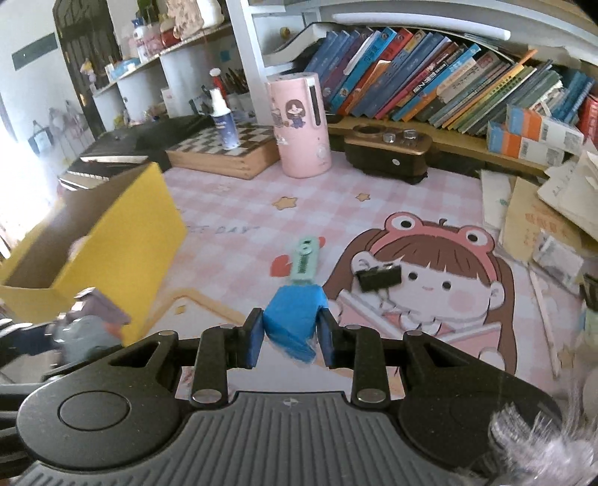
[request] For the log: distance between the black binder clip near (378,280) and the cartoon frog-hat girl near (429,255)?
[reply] 7.5 cm
